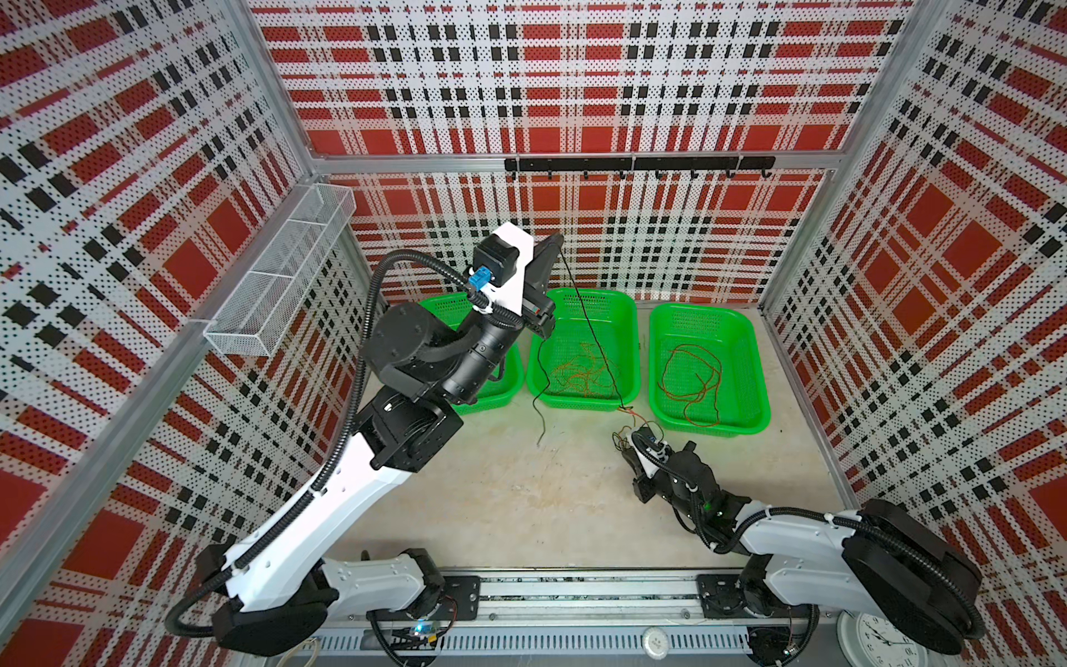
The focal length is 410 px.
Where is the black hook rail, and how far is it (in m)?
(551, 166), 0.897 m
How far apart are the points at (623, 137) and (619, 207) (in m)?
0.176
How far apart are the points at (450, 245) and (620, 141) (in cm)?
51.6
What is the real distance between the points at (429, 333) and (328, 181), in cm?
84.3
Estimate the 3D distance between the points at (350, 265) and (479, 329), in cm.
86.9
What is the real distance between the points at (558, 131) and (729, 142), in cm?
37.9
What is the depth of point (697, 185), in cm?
98.1
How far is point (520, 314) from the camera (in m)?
0.401
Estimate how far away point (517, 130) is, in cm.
87.5
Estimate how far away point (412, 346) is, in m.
0.329
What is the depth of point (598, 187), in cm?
98.5
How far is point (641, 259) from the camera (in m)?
1.174
